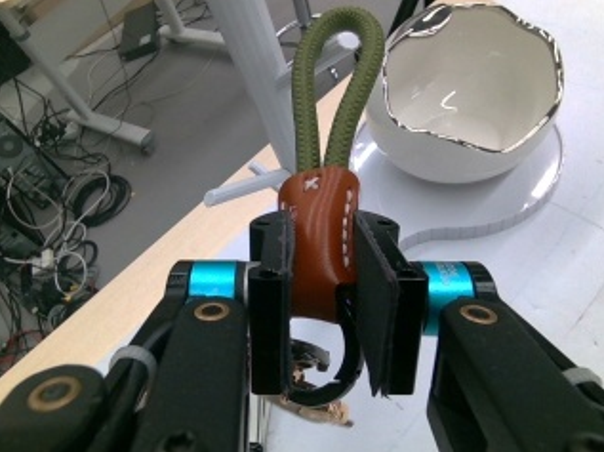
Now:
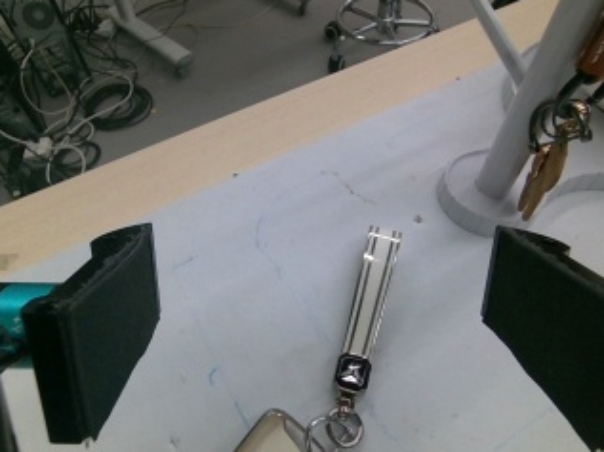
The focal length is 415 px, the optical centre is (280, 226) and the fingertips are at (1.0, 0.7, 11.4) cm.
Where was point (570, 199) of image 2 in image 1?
[410, 252]
